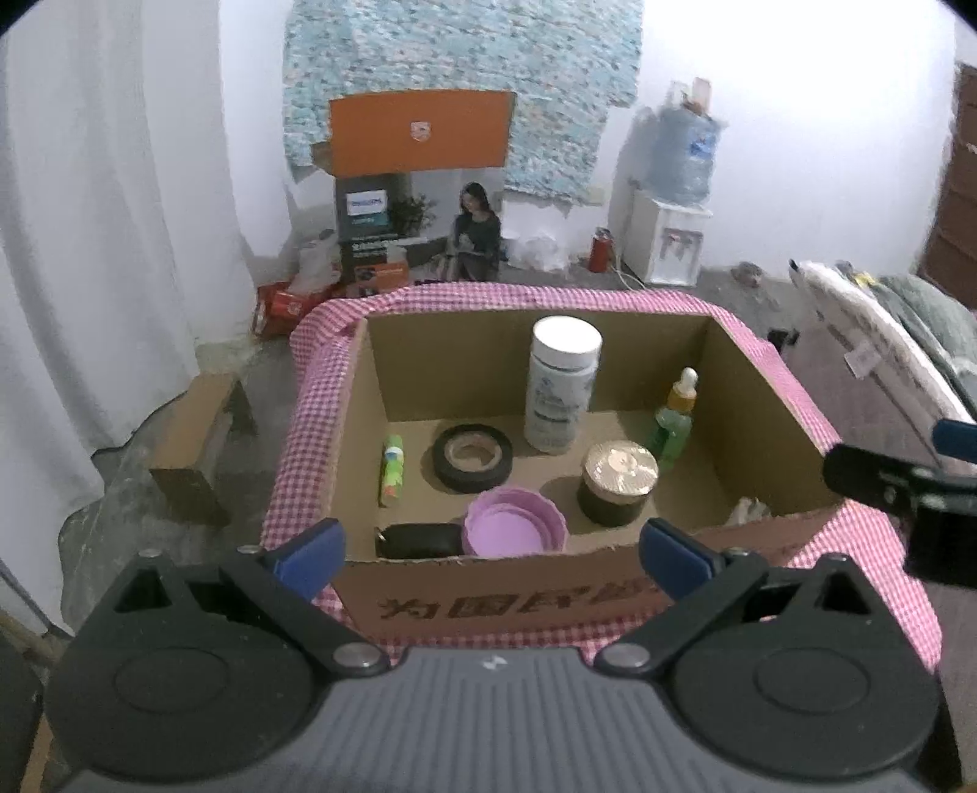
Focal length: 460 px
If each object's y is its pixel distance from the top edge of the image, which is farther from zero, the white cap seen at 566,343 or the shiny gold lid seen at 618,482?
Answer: the shiny gold lid
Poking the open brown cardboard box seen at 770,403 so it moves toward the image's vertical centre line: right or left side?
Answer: right
